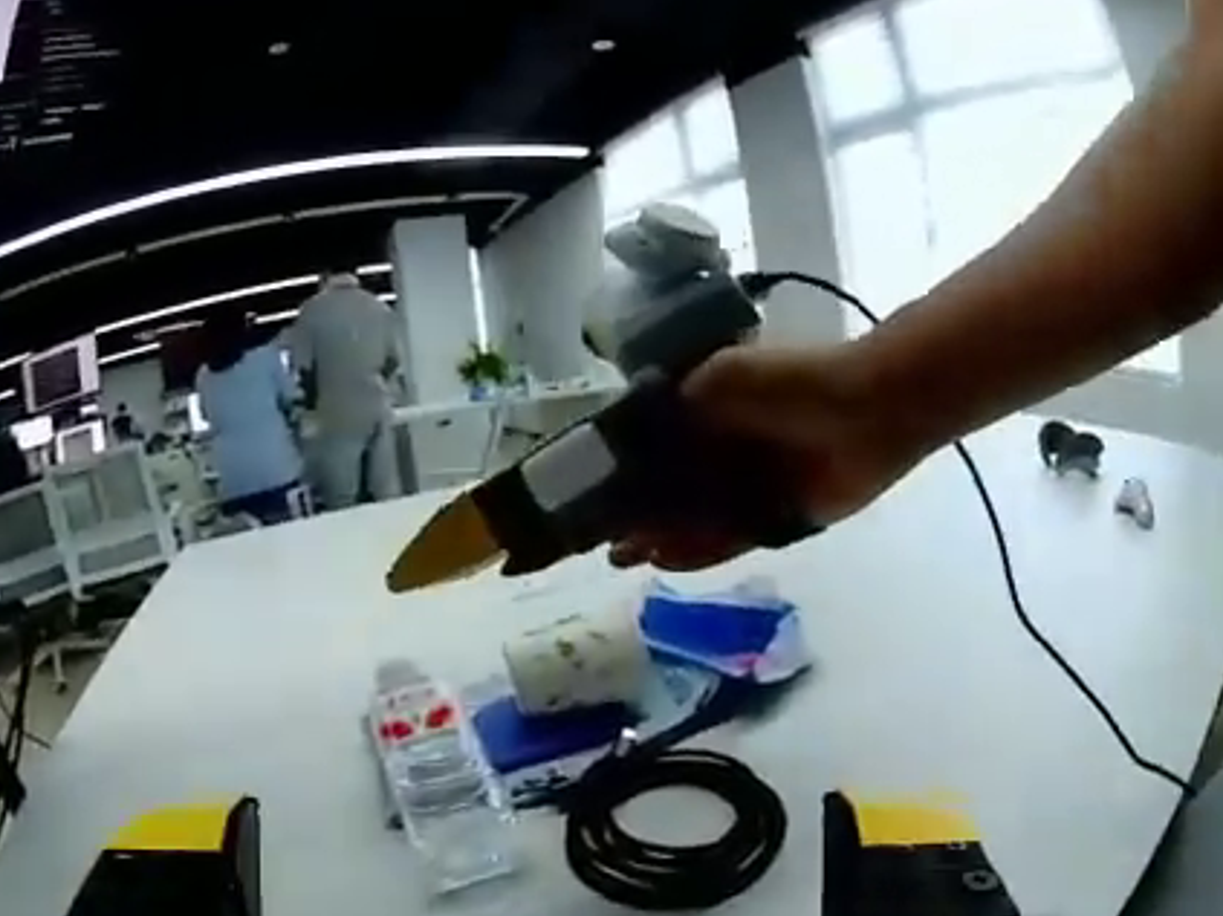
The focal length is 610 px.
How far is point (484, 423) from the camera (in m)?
3.389
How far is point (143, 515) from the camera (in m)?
2.155
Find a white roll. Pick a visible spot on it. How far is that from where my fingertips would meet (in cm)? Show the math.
Where the fingertips would meet: at (513, 782), depth ≈ 12.4 cm
White roll: at (576, 663), depth ≈ 36.8 cm
Ahead = object depth − fingertip depth = 36.8 − 12.4 = 24.4 cm
Right of the fingertips ≈ 3.4 cm
Down from the fingertips ≈ 2.1 cm
Straight-line distance = √(ahead² + right² + down²) = √(24.4² + 3.4² + 2.1²) = 24.7 cm
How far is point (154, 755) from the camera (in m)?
0.395
